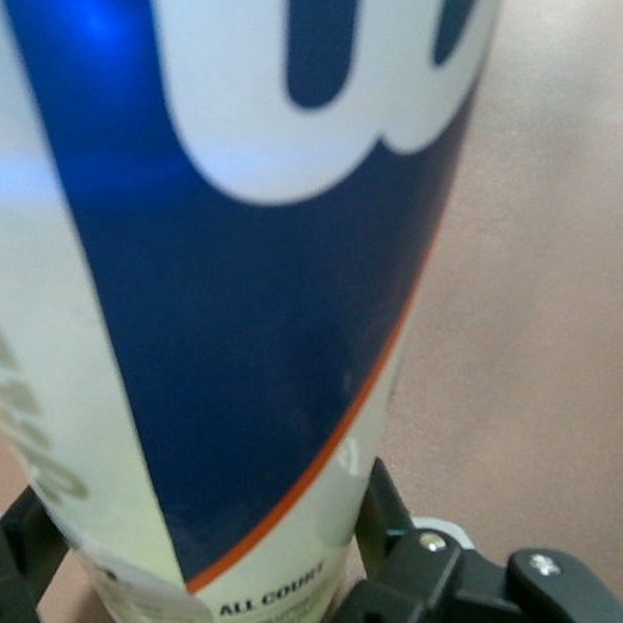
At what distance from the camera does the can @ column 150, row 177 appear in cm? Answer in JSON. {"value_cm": 5.5}
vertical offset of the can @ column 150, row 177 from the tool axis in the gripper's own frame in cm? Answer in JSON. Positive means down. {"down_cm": -8.3}
